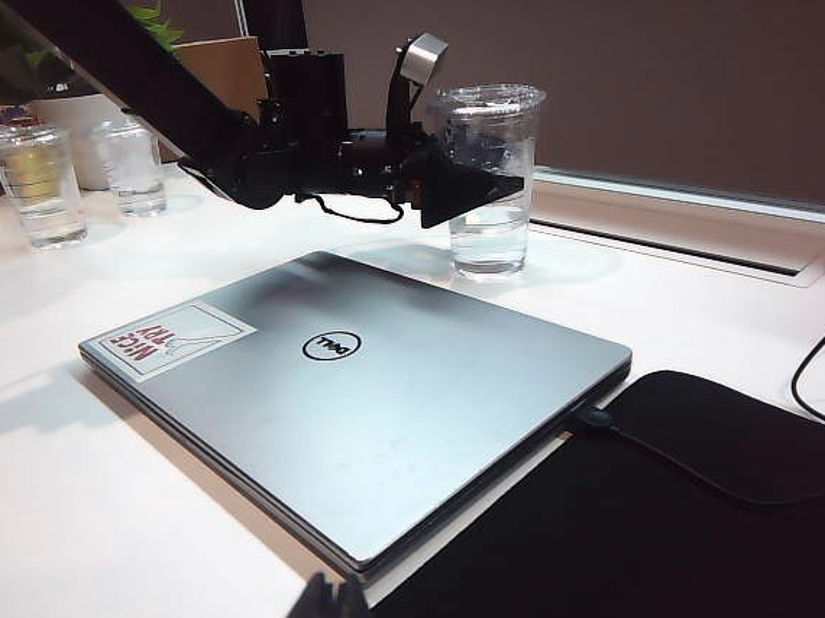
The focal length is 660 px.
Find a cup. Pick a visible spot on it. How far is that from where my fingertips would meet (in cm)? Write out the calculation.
Where the fingertips would meet: pixel (337, 601), depth ≈ 9.6 cm
Cup: pixel (32, 162), depth ≈ 70.3 cm
Forward = object depth − fingertip depth = 70.3 − 9.6 = 60.7 cm
Right of the fingertips ≈ -38.0 cm
Down from the fingertips ≈ -23.1 cm
Total distance = √(forward² + right² + down²) = √(60.7² + (-38.0)² + (-23.1)²) = 75.2 cm
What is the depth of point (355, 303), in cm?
51.0
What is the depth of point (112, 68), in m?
0.45
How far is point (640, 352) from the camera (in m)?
0.44
